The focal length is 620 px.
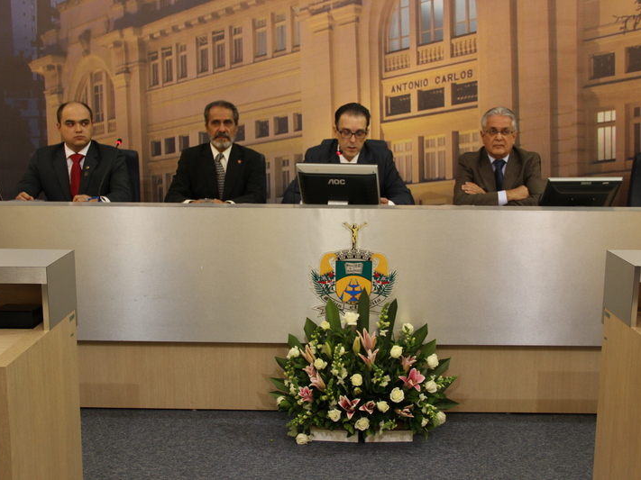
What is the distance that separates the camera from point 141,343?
218 cm

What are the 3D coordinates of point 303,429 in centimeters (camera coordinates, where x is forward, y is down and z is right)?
(203, 61, -6)

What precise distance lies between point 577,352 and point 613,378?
80 cm

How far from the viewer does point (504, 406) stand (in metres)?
2.16

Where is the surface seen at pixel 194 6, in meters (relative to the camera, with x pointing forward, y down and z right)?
(4.93, -1.83, -0.99)

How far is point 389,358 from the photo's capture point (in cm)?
199

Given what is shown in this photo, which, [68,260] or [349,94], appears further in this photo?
[349,94]

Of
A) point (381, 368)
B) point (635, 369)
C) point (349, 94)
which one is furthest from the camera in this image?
point (349, 94)

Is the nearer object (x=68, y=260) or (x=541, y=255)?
(x=68, y=260)

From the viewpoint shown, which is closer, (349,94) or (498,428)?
(498,428)

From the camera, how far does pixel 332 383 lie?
6.40ft

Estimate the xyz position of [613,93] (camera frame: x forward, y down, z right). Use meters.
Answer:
(4.31, -1.02, 2.04)

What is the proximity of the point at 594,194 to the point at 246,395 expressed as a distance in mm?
1521

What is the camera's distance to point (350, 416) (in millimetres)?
1902

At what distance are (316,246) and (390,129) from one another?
289 centimetres

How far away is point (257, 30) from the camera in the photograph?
4844 mm

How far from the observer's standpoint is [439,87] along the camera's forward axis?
4622 millimetres

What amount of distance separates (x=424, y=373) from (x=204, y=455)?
0.73 metres

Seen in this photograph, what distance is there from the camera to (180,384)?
220 cm

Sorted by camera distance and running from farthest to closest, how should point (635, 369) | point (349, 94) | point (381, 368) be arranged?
1. point (349, 94)
2. point (381, 368)
3. point (635, 369)

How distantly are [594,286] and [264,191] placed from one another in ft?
6.96

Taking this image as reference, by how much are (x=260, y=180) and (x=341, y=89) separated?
1424 mm

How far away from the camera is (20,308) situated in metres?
1.38
